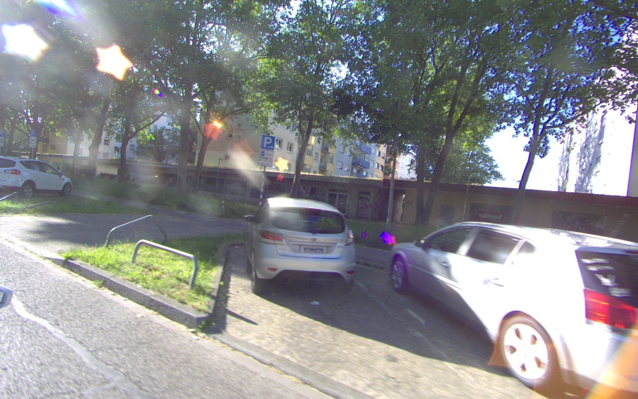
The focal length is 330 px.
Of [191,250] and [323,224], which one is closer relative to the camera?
[323,224]

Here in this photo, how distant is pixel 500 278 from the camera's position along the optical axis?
12.0 feet

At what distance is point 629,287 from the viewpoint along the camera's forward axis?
2715 millimetres

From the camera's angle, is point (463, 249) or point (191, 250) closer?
point (463, 249)

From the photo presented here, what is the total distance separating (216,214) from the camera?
14674 mm

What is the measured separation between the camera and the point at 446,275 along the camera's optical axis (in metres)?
4.55

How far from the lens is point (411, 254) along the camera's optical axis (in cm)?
552

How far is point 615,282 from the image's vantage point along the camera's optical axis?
281 cm

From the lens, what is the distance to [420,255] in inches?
207

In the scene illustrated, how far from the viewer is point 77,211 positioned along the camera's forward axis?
1097 cm

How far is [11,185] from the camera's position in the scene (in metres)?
12.8

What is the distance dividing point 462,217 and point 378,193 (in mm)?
7844

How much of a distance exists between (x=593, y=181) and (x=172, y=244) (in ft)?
134

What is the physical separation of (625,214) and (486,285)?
1032 inches

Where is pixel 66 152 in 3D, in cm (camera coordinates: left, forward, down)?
(4957, 6408, -1050)

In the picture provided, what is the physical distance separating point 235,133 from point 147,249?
3832 cm

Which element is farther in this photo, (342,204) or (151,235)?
(342,204)

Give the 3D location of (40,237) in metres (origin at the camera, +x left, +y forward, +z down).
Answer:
(6.34, 7.43, 0.63)

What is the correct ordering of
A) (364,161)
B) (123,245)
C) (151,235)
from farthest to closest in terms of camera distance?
(364,161) > (151,235) > (123,245)

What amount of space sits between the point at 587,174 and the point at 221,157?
143ft

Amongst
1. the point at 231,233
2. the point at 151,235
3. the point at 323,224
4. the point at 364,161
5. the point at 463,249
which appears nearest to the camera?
the point at 463,249

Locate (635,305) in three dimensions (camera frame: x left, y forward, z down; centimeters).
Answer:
(-247, 257, 73)

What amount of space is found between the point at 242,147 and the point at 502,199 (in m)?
29.9
